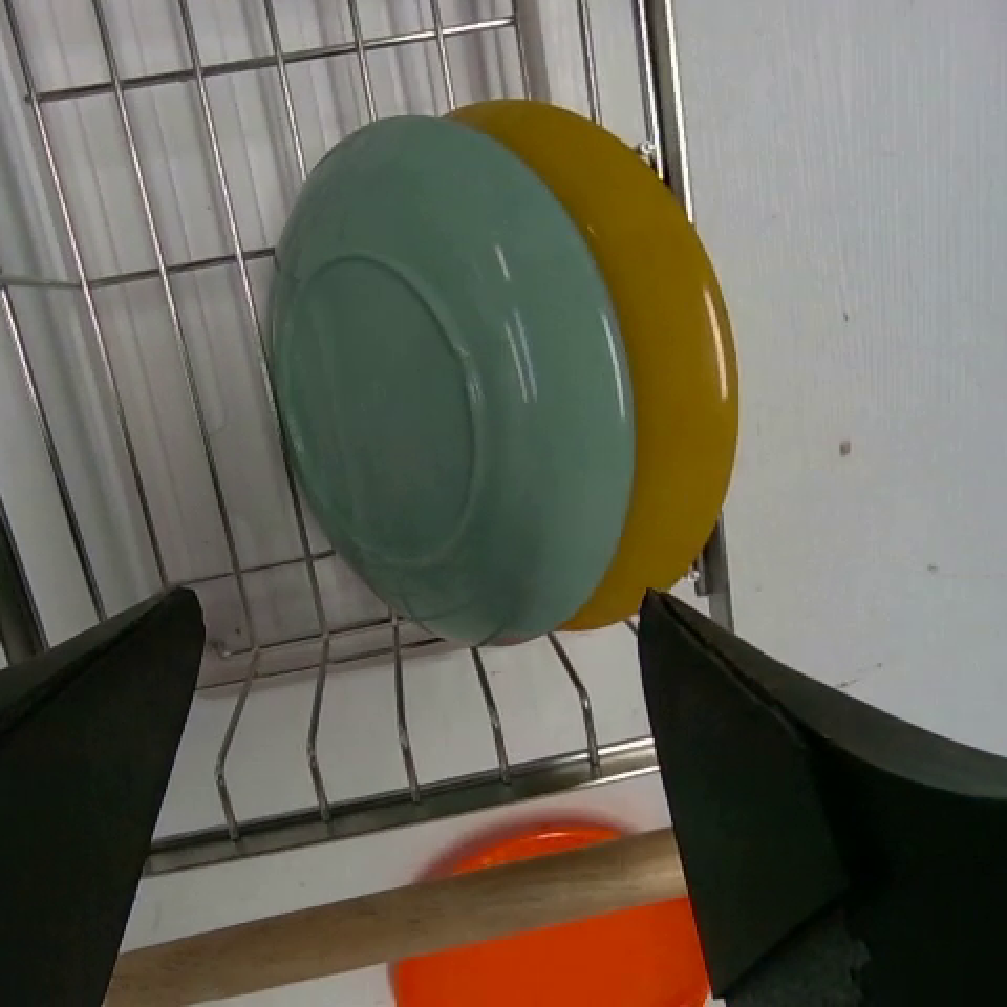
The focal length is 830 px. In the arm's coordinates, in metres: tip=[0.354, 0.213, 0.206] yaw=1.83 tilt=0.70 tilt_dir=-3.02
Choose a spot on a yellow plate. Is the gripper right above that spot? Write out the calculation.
Yellow plate: at (643, 240)
Spot straight below the gripper: (399, 520)
Offset right in the picture ≈ 0.053 m
Offset up in the picture ≈ 0.071 m
Picture right, in the arm's axes = (cos(yaw), sin(yaw)) = (cos(1.83), sin(1.83)) = (-0.256, 0.967)
Picture up, in the arm's axes = (-sin(yaw), cos(yaw)) = (-0.967, -0.256)
Move = offset right × picture right + offset up × picture up = 0.053 × (-0.256, 0.967) + 0.071 × (-0.967, -0.256) = (-0.082, 0.033) m
New position = tip + move = (0.354, 0.213) + (-0.082, 0.033) = (0.272, 0.246) m
Length of the move = √((-0.082)² + 0.033²) = 0.088 m
Lined up (within 0.02 m)? 0.088 ≥ 0.02, so no
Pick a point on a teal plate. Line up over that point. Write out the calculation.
Teal plate: at (450, 376)
Spot straight below the gripper: (399, 520)
Offset right in the picture ≈ 0.011 m
Offset up in the picture ≈ 0.039 m
Picture right, in the arm's axes = (cos(yaw), sin(yaw)) = (cos(1.83), sin(1.83)) = (-0.256, 0.967)
Picture up, in the arm's axes = (-sin(yaw), cos(yaw)) = (-0.967, -0.256)
Move = offset right × picture right + offset up × picture up = 0.011 × (-0.256, 0.967) + 0.039 × (-0.967, -0.256) = (-0.041, 0.001) m
New position = tip + move = (0.354, 0.213) + (-0.041, 0.001) = (0.313, 0.214) m
Length of the move = √((-0.041)² + 0.001²) = 0.041 m
Already lined up (within 0.02 m)? 0.041 ≥ 0.02, so no
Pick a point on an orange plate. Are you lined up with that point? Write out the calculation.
Orange plate: at (636, 955)
Spot straight below the gripper: (399, 520)
Offset right in the picture ≈ 0.120 m
Offset up in the picture ≈ -0.242 m
Picture right, in the arm's axes = (cos(yaw), sin(yaw)) = (cos(1.83), sin(1.83)) = (-0.256, 0.967)
Picture up, in the arm's axes = (-sin(yaw), cos(yaw)) = (-0.967, -0.256)
Move = offset right × picture right + offset up × picture up = 0.120 × (-0.256, 0.967) + (-0.242) × (-0.967, -0.256) = (0.203, 0.178) m
New position = tip + move = (0.354, 0.213) + (0.203, 0.178) = (0.557, 0.391) m
Length of the move = √(0.203² + 0.178²) = 0.270 m
Lined up (within 0.02 m)? 0.270 ≥ 0.02, so no
